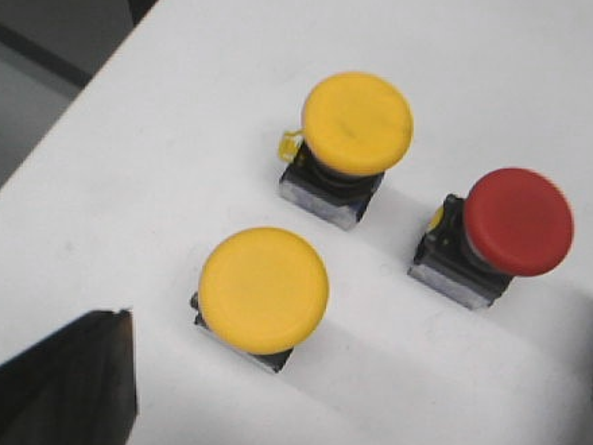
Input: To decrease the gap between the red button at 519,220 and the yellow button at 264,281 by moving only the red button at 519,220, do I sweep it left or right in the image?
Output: Left.
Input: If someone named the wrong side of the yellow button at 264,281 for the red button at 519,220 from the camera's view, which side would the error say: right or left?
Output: Left.
